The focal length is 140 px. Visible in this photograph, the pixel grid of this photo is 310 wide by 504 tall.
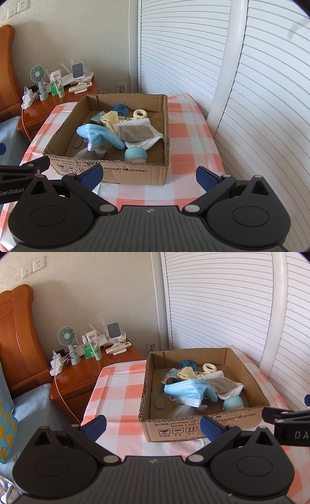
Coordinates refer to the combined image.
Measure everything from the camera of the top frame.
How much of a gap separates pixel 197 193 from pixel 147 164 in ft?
0.422

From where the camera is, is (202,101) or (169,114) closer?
(169,114)

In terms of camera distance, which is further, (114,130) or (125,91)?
(125,91)

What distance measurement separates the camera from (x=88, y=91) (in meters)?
0.707

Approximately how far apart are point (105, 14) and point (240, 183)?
106.9 centimetres

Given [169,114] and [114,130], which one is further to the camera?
[169,114]

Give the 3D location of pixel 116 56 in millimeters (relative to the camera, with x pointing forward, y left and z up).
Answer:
(917, 246, 554)

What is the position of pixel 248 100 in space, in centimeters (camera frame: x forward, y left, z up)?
(28.7, -23.7, 8.0)

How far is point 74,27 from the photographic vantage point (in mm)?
651

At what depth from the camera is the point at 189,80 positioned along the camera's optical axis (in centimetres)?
53.8

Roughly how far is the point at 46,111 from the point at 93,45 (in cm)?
54.4

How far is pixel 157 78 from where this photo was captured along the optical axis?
2.643ft

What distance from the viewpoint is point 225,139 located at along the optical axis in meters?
0.397

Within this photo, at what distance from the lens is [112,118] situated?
1.254ft

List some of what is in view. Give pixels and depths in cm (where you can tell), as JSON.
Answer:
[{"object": "open brown cardboard box", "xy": [135, 171], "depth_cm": 24.4}, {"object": "blue pleated face mask", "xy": [97, 133], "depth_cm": 26.5}, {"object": "table", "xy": [195, 135], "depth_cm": 38.9}, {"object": "cream fabric hair ring", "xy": [140, 114]}, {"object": "round pale-blue plush ball", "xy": [135, 154], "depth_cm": 27.5}, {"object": "white-and-grey folded cloth", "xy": [139, 133], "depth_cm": 33.5}]

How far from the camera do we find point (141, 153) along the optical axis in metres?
0.278

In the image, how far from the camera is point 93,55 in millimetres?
845

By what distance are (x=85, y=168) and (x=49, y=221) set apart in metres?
0.227
